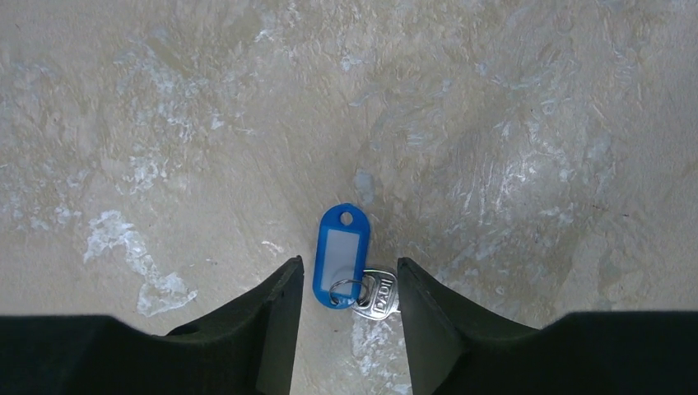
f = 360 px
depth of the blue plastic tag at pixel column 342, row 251 16.1cm
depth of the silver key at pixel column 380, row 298 16.5cm
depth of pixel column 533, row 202 15.3cm
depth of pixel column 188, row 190 16.3cm
